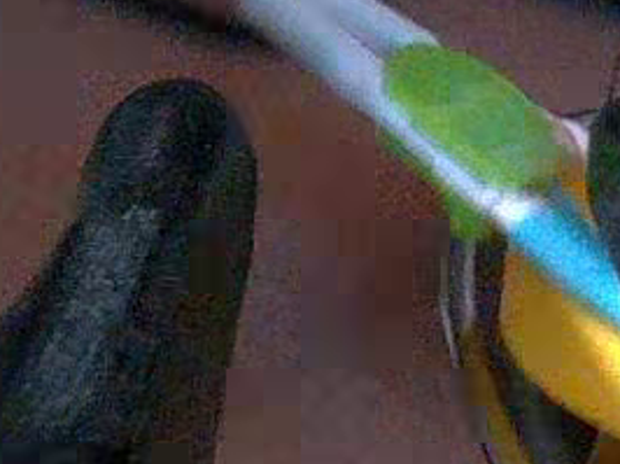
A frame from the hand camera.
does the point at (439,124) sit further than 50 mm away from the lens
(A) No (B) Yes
(B)
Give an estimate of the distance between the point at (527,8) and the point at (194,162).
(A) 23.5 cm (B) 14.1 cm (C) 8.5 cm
(A)
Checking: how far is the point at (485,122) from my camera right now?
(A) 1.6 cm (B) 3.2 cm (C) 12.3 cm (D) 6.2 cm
(C)
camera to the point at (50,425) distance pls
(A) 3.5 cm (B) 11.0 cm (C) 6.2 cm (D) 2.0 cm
(C)
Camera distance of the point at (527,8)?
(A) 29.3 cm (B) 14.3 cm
(A)
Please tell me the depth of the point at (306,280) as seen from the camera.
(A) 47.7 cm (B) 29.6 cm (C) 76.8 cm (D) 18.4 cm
(D)
